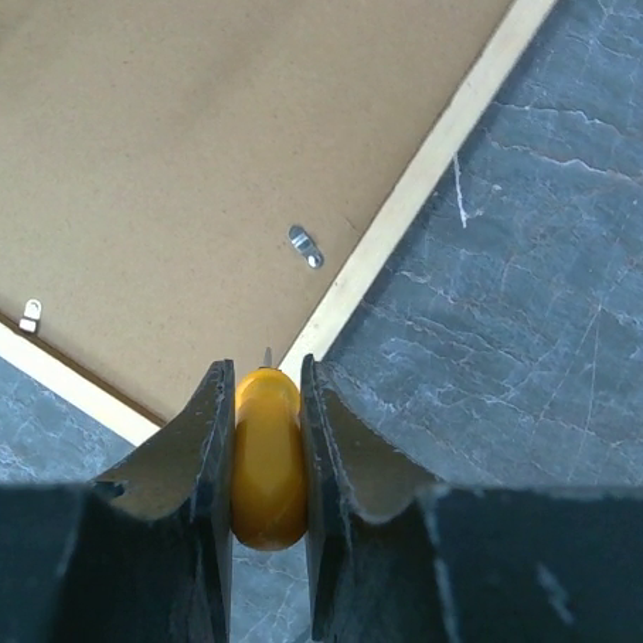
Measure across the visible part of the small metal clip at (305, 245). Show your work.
Real span ≈ 2.3 cm
Opposite edges: (290, 227), (321, 264)
Apparent span = √((321 - 290)² + (264 - 227)²) = 48 px
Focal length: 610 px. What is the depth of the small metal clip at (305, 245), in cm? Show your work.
Distance = focal length × real span / apparent span = 610 × 2.3 / 48 = 29.2 cm
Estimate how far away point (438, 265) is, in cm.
29.6
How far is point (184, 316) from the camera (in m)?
0.304
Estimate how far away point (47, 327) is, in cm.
30.9
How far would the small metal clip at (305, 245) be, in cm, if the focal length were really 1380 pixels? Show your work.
Distance = focal length × real span / apparent span = 1380 × 2.3 / 48 = 66.1 cm
